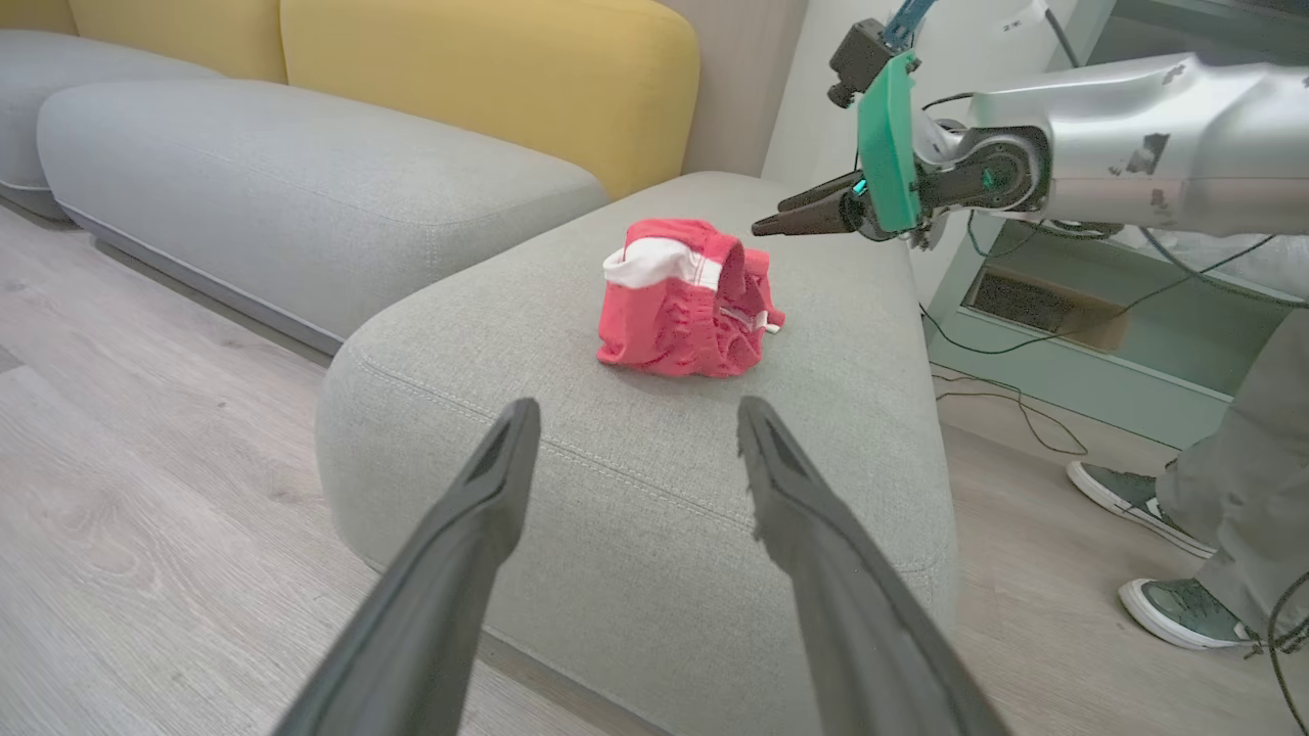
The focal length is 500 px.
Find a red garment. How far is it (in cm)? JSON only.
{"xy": [688, 313], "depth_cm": 36.4}
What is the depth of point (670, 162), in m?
1.21
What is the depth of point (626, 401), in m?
0.39
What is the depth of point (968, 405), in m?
1.17
